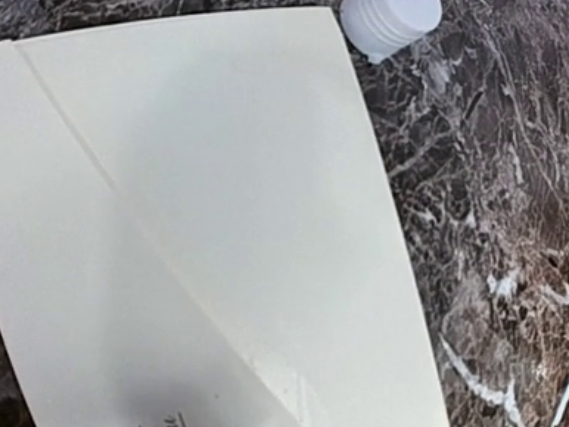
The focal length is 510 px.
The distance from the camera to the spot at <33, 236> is 0.101 m.
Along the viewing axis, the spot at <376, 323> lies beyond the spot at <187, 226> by 0.023 m.
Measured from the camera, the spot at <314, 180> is 0.137 m away.
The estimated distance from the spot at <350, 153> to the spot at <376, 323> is 0.049 m.
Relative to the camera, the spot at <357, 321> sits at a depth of 0.139 m.
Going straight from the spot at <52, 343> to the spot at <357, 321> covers 0.081 m.
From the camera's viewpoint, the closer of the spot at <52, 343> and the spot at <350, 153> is the spot at <52, 343>.
